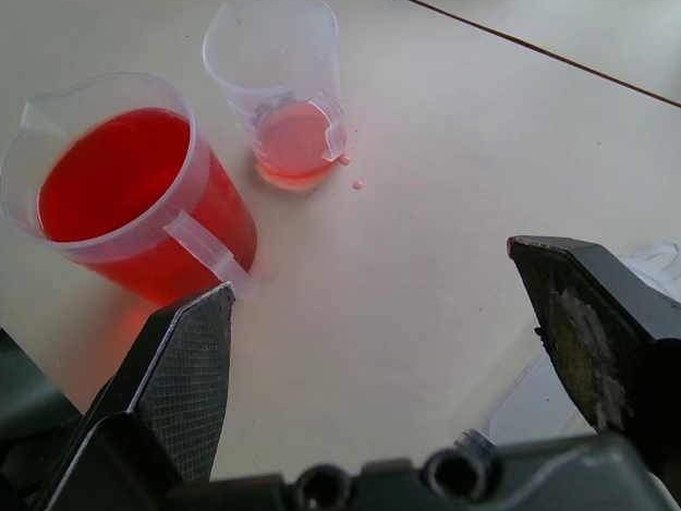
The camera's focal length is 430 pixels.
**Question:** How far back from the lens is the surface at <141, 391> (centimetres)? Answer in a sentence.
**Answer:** The surface at <141, 391> sits 6.2 centimetres from the camera.

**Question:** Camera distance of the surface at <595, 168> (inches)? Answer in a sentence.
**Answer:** From the viewpoint of this photo, the surface at <595, 168> is 10.8 inches away.

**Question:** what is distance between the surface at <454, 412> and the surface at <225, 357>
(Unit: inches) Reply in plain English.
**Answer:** Straight-line distance, the surface at <454, 412> to the surface at <225, 357>: 6.4 inches.

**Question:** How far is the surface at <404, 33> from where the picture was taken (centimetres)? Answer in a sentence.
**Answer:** The distance between the lens and the surface at <404, 33> is 33.0 centimetres.

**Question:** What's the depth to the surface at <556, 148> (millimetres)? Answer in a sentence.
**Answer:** The surface at <556, 148> appears at a camera distance of 281 millimetres.

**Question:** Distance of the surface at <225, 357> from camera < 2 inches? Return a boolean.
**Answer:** False

